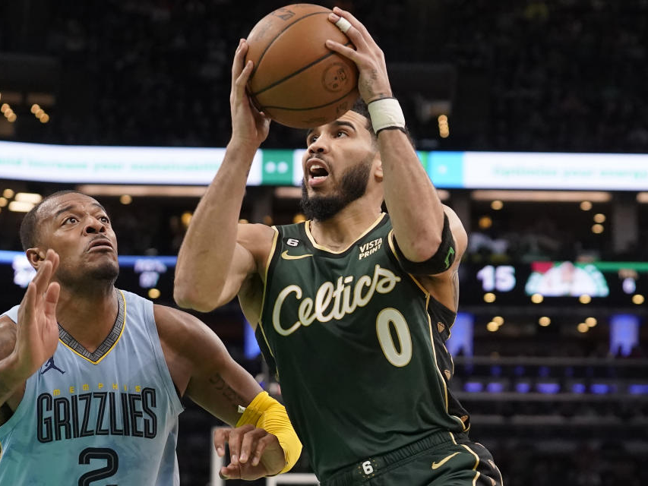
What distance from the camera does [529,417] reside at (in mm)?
19033

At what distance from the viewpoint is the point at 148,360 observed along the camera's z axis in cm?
429

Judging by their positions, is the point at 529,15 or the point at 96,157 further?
the point at 529,15

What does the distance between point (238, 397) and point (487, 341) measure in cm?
2064

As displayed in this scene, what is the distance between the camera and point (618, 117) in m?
23.5

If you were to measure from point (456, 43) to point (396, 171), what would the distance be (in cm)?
2293

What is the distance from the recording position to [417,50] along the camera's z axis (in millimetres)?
25839

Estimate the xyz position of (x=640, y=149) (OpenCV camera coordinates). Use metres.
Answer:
(7.12, -2.10, 22.17)

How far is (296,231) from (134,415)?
1053 mm

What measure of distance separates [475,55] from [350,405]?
2245 centimetres

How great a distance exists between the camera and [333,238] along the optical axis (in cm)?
382

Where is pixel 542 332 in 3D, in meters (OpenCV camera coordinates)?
(5.28, 2.16, 23.80)

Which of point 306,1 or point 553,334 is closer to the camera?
point 553,334

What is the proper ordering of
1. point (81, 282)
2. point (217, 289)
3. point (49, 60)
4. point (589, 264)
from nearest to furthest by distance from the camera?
point (217, 289) → point (81, 282) → point (589, 264) → point (49, 60)

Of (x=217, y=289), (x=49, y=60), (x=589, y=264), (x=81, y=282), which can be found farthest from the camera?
(x=49, y=60)

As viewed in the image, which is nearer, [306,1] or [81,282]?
[81,282]

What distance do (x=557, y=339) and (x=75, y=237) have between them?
70.0 ft

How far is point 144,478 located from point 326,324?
1160 millimetres

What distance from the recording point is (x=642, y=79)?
79.4 ft

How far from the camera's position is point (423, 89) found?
1023 inches

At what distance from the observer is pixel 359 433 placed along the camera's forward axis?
135 inches

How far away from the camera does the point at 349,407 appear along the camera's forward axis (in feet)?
11.3

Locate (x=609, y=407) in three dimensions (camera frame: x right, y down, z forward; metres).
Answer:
(5.61, 3.23, 19.32)
